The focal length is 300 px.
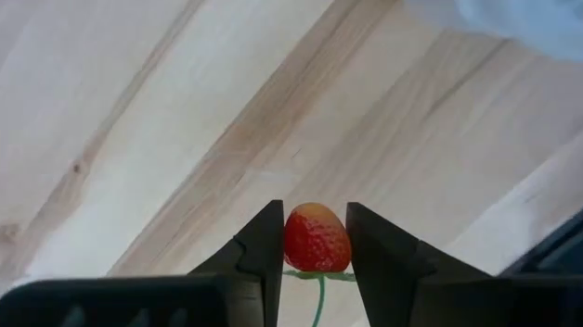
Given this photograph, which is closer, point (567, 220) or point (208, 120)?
point (208, 120)

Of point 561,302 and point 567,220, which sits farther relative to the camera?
point 567,220

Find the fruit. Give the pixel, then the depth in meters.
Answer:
(292,241), 0.095 meters

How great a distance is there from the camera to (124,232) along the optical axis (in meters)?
0.16

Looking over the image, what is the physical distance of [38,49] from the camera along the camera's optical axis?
0.13m

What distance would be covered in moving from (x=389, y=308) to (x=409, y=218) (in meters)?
0.11

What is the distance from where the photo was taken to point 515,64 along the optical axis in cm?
14.8

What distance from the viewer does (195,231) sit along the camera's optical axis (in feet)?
0.55

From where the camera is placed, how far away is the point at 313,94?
14.7cm

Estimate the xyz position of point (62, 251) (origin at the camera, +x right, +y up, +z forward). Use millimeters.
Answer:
(-127, -49, 166)

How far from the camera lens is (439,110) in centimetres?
15.3

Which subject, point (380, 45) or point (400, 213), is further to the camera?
point (400, 213)

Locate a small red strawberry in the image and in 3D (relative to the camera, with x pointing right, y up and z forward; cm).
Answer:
(316, 239), at (0.8, -2.4, 9.3)

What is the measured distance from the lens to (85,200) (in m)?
0.16

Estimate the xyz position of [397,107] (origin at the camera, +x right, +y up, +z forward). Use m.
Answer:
(0.054, 0.028, 0.152)

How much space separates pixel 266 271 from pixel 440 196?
5.43 inches

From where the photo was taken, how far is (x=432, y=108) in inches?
6.02

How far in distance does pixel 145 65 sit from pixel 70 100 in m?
0.04

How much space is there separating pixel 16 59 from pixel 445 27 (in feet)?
0.65
